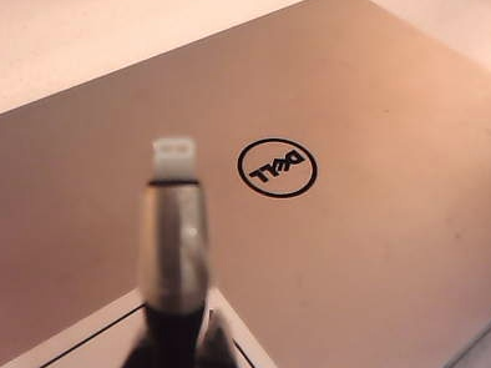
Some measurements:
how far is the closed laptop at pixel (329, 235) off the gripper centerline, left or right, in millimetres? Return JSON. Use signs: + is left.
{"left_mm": -48}
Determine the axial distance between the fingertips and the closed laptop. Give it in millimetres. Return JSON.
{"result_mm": 132}
